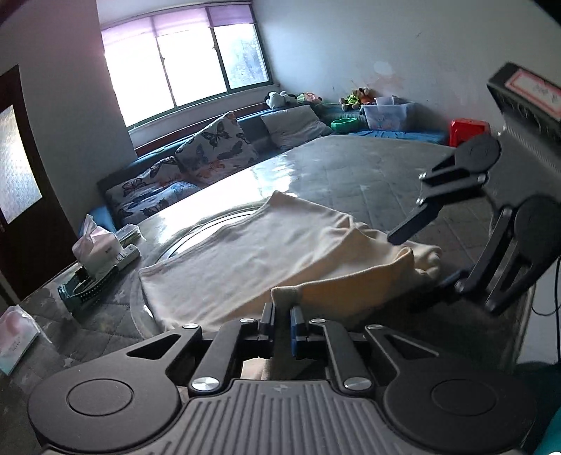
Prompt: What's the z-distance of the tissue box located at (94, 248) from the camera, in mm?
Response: Somewhere near 392mm.

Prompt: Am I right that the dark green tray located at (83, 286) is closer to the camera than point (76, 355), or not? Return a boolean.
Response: False

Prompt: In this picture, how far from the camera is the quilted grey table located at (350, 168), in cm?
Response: About 53.6cm.

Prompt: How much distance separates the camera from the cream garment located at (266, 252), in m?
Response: 0.344m, roughly.

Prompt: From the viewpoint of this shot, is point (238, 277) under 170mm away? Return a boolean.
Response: False

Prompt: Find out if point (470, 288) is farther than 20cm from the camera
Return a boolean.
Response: False

